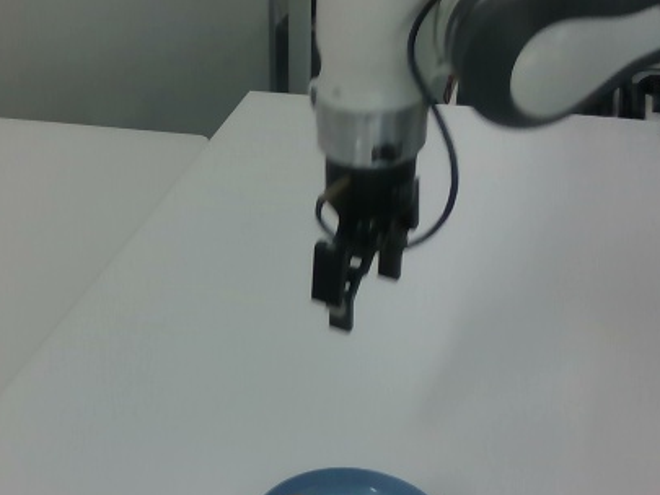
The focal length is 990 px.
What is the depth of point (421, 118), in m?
0.768
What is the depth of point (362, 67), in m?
0.728
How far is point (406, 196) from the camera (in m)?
0.817
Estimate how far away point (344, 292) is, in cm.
85.6
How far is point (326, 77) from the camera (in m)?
0.758
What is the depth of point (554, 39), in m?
0.634
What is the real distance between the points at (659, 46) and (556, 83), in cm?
8.0
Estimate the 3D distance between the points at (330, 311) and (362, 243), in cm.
7.0
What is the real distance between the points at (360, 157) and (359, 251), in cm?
9.8
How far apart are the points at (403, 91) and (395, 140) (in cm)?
3.9
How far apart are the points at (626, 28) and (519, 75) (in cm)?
7.6
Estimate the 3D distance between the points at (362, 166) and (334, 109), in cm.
7.4
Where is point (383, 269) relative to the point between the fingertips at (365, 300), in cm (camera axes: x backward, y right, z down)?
-2.2, 2.1, -3.1
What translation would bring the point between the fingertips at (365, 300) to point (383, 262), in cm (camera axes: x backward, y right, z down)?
-1.8, 2.0, -3.7
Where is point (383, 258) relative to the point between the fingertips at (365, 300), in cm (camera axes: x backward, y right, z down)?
-1.4, 1.9, -4.1
